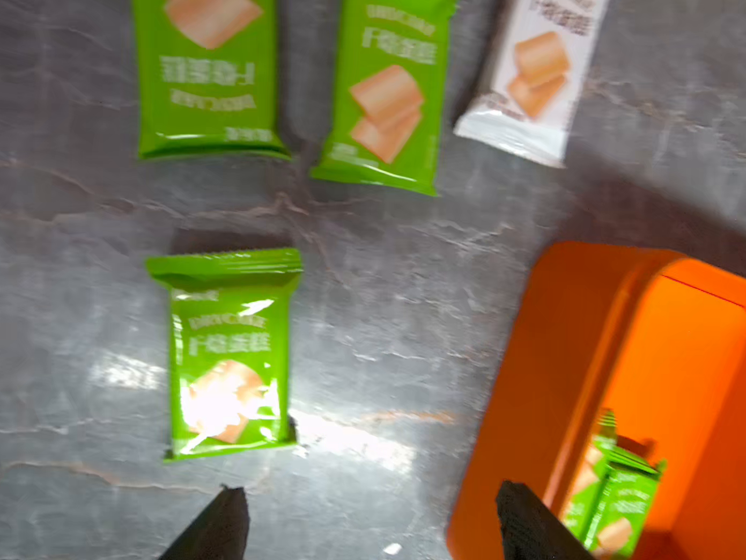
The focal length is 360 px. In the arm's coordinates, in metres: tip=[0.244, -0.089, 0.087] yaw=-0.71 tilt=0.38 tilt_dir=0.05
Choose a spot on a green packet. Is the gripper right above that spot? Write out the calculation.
Green packet: pixel (228, 358)
Spot straight below the gripper: (327, 376)
Gap right in the picture ≈ -0.041 m
Gap up in the picture ≈ 0.017 m
Picture right, in the arm's axes = (cos(yaw), sin(yaw)) = (cos(-0.71), sin(-0.71)) = (0.758, -0.652)
Picture up, in the arm's axes = (-sin(yaw), cos(yaw)) = (0.652, 0.758)
Move = gap right × picture right + gap up × picture up = -0.041 × (0.758, -0.652) + 0.017 × (0.652, 0.758) = (-0.020, 0.040) m
Target = tip + move = (0.244, -0.089) + (-0.020, 0.040) = (0.224, -0.049) m
Length of the move = √((-0.020)² + 0.040²) = 0.045 m
Lined up (within 0.02 m)? 0.045 ≥ 0.02, so no
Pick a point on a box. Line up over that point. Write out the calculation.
Box: pixel (559, 342)
Spot straight below the gripper: (327, 376)
Gap right in the picture ≈ 0.099 m
Gap up in the picture ≈ 0.017 m
Picture right, in the arm's axes = (cos(yaw), sin(yaw)) = (cos(-0.71), sin(-0.71)) = (0.758, -0.652)
Picture up, in the arm's axes = (-sin(yaw), cos(yaw)) = (0.652, 0.758)
Move = gap right × picture right + gap up × picture up = 0.099 × (0.758, -0.652) + 0.017 × (0.652, 0.758) = (0.086, -0.052) m
Target = tip + move = (0.244, -0.089) + (0.086, -0.052) = (0.330, -0.141) m
Length of the move = √(0.086² + (-0.052)²) = 0.100 m
Lined up already (within 0.02 m)? 0.100 ≥ 0.02, so no
